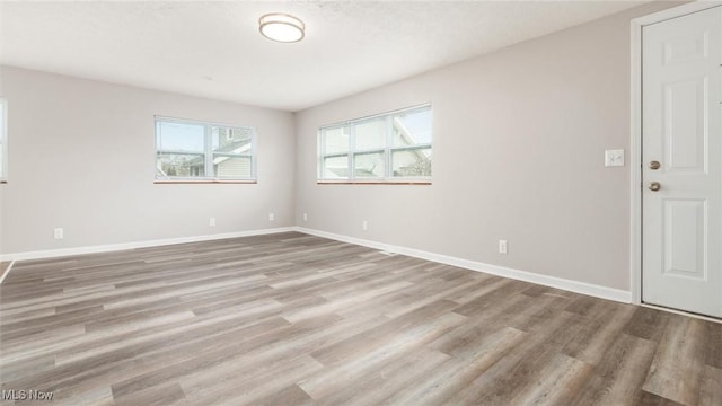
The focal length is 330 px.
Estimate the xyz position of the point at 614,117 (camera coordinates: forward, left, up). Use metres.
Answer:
(2.65, -2.03, 0.68)

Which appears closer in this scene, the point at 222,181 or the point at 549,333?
the point at 549,333

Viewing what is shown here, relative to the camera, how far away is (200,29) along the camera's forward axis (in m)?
2.97

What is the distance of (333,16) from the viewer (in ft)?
8.97

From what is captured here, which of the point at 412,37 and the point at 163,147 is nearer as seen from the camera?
the point at 412,37

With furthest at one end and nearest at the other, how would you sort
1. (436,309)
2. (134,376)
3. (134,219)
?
(134,219)
(436,309)
(134,376)

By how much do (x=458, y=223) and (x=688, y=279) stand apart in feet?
6.23

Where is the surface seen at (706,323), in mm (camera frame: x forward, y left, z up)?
(2197, -2300, -799)

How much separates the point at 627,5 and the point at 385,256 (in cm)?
330

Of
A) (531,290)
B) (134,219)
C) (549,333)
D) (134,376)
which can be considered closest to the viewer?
(134,376)

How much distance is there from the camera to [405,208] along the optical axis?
441 cm

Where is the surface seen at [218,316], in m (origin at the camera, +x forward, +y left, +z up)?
(2.35, 1.01, -0.81)

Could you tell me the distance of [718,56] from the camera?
2.23 m

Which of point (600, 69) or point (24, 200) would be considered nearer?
point (600, 69)

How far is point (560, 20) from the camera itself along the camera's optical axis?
9.18 ft

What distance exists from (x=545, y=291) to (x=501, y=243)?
2.15 feet

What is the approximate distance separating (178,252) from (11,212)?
1.89 m

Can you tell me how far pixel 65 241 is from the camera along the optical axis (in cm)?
434

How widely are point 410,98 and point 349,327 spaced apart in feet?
10.3

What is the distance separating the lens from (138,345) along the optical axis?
6.26 ft

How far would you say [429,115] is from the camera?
13.7ft

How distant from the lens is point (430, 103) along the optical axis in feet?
13.4

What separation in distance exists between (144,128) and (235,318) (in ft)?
13.0
